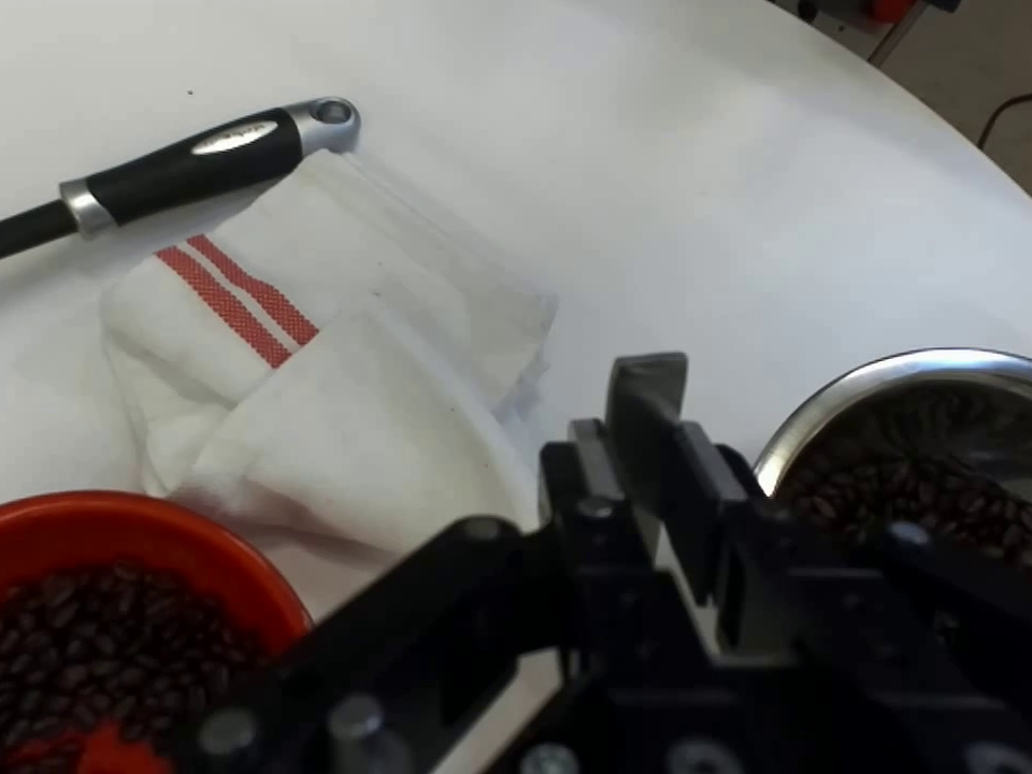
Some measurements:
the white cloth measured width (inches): 6.4
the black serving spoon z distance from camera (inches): 12.9
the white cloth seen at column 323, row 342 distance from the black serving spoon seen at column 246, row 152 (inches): 4.0
